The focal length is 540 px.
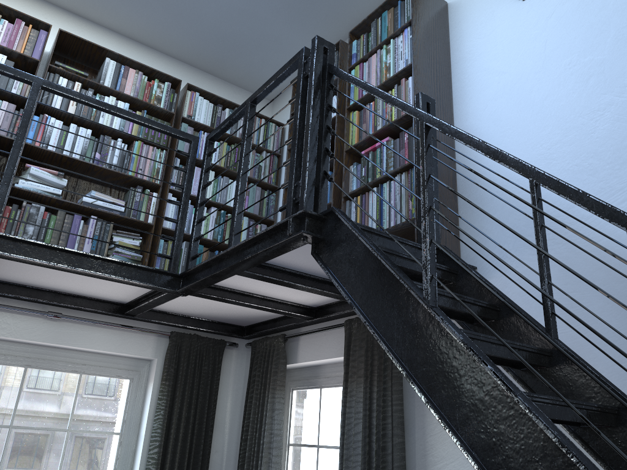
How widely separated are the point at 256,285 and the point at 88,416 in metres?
1.49

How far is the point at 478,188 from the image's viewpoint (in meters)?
2.57

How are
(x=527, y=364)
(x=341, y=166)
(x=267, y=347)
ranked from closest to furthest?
(x=527, y=364) → (x=341, y=166) → (x=267, y=347)

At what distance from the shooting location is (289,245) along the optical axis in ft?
6.71

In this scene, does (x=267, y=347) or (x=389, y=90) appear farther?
(x=267, y=347)

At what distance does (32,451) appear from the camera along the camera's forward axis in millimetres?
3149

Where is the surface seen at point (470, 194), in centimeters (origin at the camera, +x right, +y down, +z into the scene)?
(75, -9, 260)

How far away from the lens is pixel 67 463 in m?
3.23

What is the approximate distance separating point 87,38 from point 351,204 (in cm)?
245

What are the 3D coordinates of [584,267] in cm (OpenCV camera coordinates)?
(101, 20, 203)

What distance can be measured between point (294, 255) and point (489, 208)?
3.01ft

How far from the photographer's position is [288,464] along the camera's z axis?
3.41 meters

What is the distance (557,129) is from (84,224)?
286 centimetres

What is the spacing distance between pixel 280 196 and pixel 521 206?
2.20 metres

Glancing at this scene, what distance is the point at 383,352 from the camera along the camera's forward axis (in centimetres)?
262

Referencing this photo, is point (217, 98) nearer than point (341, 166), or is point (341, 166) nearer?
point (341, 166)

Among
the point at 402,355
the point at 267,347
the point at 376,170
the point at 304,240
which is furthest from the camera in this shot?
the point at 267,347

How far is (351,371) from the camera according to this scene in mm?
2777

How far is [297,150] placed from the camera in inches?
86.0

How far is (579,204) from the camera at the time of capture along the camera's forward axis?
3.84 ft

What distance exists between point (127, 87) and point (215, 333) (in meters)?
1.83

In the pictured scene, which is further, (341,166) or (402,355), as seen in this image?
(341,166)

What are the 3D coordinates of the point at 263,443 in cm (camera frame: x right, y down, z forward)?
(-30, 138, 326)
